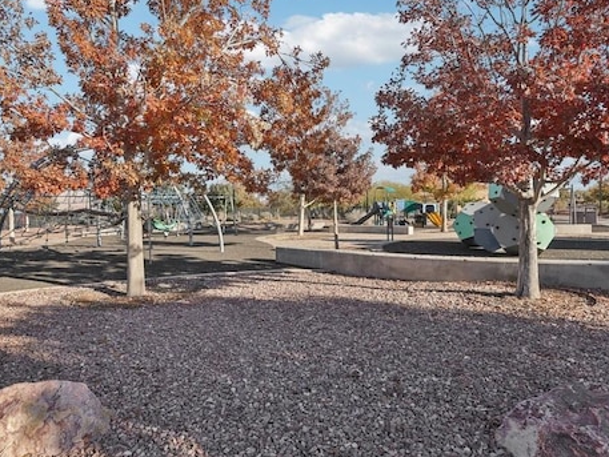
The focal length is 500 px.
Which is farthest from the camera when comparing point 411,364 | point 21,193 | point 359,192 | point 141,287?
point 359,192

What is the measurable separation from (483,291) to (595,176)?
244 centimetres

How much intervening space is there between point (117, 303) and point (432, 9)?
6.74m

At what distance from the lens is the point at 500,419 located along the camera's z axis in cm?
360

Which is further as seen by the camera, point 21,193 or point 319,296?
point 21,193

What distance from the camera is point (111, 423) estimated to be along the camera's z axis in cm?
361

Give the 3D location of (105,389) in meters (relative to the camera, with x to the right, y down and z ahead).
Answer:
(-1.70, 1.37, 4.31)

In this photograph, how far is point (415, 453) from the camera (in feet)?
10.4

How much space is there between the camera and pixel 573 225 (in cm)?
2262

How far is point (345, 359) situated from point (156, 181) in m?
4.80

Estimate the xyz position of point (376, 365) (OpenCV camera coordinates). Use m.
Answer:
(0.68, 1.29, 4.81)

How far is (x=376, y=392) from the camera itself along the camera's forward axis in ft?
13.6

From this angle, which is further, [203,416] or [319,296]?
[319,296]

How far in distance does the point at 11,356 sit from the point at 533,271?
7.00 meters

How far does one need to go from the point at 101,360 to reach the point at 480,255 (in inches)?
418

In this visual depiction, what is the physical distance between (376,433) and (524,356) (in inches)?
88.8

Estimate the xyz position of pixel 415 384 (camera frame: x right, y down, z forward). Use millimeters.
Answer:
(925, 1304, 4295)

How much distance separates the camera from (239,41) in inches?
358

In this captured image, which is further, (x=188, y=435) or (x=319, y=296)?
(x=319, y=296)

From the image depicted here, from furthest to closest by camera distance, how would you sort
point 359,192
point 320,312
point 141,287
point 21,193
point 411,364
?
point 359,192 → point 21,193 → point 141,287 → point 320,312 → point 411,364

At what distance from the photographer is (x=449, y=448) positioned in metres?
3.23

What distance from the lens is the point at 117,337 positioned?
602cm

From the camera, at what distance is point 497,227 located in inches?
518
